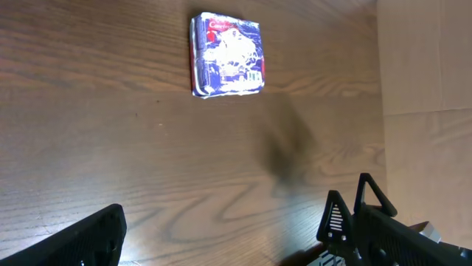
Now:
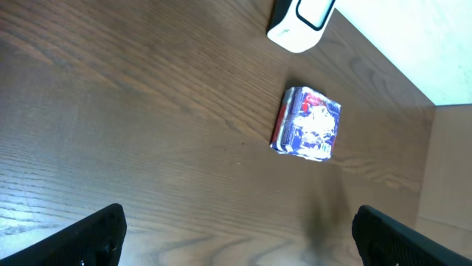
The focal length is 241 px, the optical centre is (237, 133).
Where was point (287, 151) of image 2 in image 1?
[209, 92]
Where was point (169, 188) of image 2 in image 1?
[80, 178]
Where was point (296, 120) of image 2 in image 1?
[205, 54]
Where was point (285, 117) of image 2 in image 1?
[195, 56]
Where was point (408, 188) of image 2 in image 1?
[367, 91]
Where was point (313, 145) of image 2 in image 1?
[237, 77]
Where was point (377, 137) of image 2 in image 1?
[320, 49]
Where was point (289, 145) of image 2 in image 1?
[208, 86]
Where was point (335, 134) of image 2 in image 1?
[261, 57]
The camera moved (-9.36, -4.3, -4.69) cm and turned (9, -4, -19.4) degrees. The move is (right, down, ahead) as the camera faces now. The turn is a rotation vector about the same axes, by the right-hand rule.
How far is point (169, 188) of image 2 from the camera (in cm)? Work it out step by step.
Same point in image 1: (80, 178)
Lens distortion: small
Without the rotation = (80, 178) rotated by (-9, 4, 19.4) degrees = (87, 163)
Parallax in x = 87 - 169 = -82 px
Pixels from centre = 87 - 237 = -150 px
Depth = (focal length × move right - pixels from centre × move ahead) / parallax = (241 × (-9.36) - (-150) × (-4.69)) / (-82) = (-2255.76 - 703.5) / (-82) = -2959.26 / (-82) = 36.1 cm
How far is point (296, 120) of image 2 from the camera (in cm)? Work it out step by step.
Same point in image 1: (205, 54)
Lens distortion: small
Without the rotation = (205, 54) rotated by (-9, 4, 19.4) degrees = (243, 91)
Parallax in x = 243 - 296 = -53 px
Pixels from centre = 243 - 237 = 6 px
Depth = (focal length × move right - pixels from centre × move ahead) / parallax = (241 × (-9.36) - 6 × (-4.69)) / (-53) = (-2255.76 - (-28.14)) / (-53) = -2227.62 / (-53) = 42.0 cm
